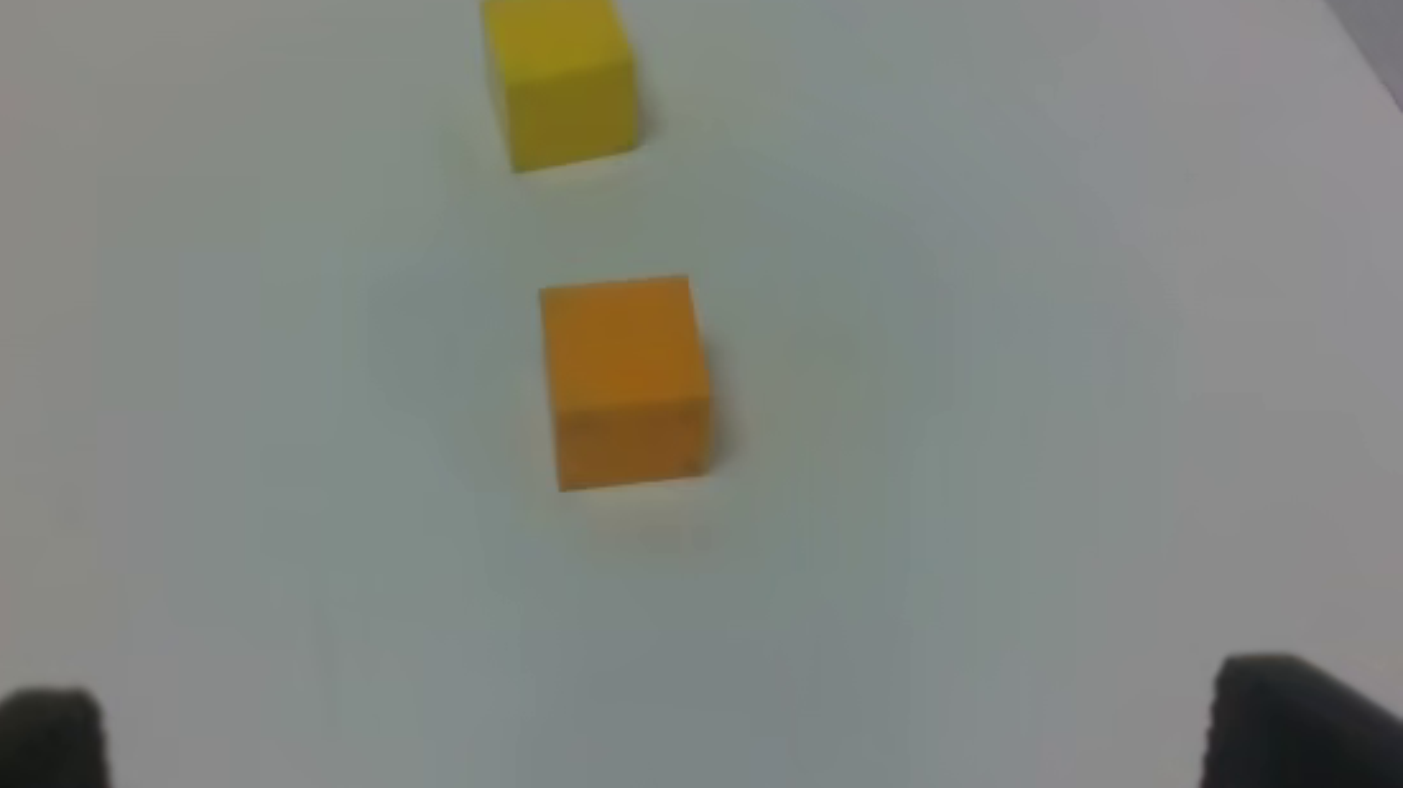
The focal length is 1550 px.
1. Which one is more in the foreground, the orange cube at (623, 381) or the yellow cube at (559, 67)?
the orange cube
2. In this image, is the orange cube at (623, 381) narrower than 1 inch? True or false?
false
